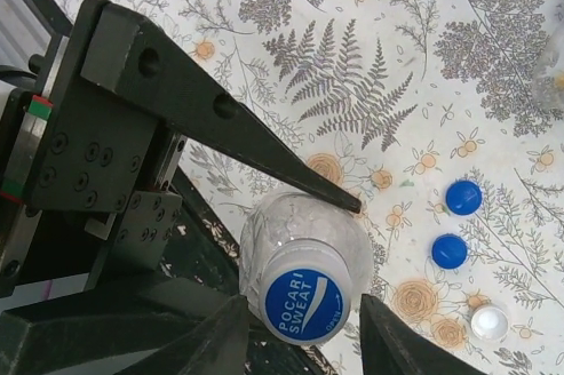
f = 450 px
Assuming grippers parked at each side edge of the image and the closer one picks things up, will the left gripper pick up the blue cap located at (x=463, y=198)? no
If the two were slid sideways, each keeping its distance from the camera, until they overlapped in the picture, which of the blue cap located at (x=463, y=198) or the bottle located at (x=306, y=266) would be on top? the bottle
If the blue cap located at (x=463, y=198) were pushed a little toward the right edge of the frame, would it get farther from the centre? yes
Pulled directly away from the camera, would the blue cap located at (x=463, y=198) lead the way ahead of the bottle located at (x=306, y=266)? yes
